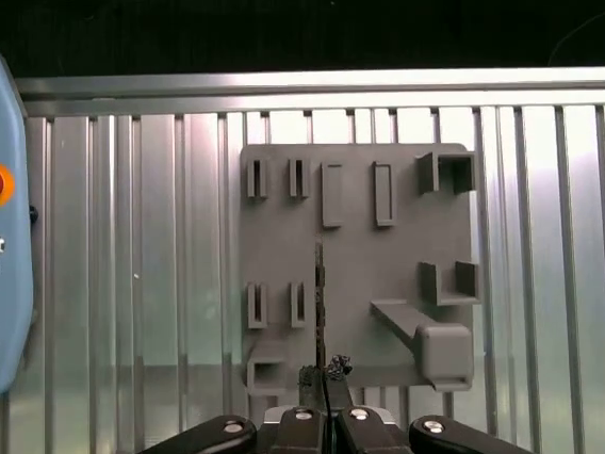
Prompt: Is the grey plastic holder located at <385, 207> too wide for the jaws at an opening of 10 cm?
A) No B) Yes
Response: B) Yes

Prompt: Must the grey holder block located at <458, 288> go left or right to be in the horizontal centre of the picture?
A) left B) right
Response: A) left

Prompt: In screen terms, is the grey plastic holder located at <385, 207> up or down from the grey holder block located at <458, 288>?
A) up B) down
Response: A) up

